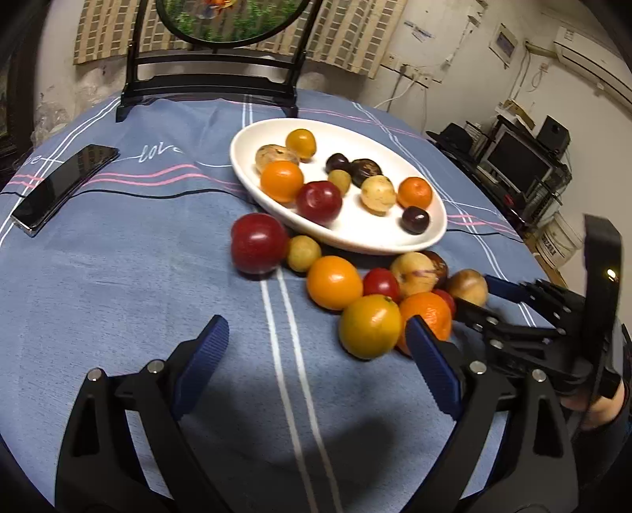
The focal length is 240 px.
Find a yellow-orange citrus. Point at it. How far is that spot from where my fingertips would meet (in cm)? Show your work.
Where the fingertips would meet: at (315, 313), depth: about 13.1 cm
Yellow-orange citrus: at (371, 326), depth: about 12.7 cm
Forward = object depth - fingertip depth = 12.7 - 13.1 = -0.4 cm
Right of the fingertips: about 3.1 cm
Down from the fingertips: about 0.7 cm
Distance = sqrt(forward^2 + right^2 + down^2) = sqrt((-0.4)^2 + 3.1^2 + 0.7^2) = 3.2 cm
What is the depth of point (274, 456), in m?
0.089
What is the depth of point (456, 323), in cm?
18.5
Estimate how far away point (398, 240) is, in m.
0.232
